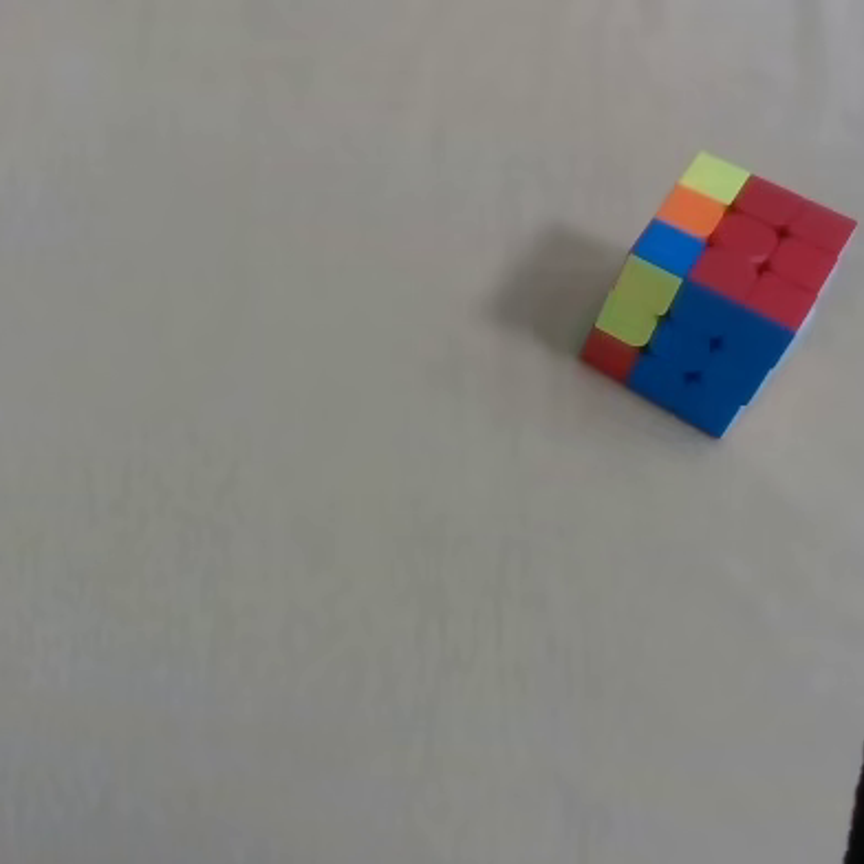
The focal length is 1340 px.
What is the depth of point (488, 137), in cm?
52.0
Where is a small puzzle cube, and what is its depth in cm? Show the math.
Pixel: (715, 296)
Edge pixels: (657, 403), (773, 183)
Apparent size = sqrt((773 - 657)^2 + (403 - 183)^2) = 249 px
Real size ≈ 7.6 cm
Depth = focal length * real size / apparent size = 1340 * 7.6 / 249 = 40.9 cm
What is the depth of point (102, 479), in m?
0.429
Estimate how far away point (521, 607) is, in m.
0.413
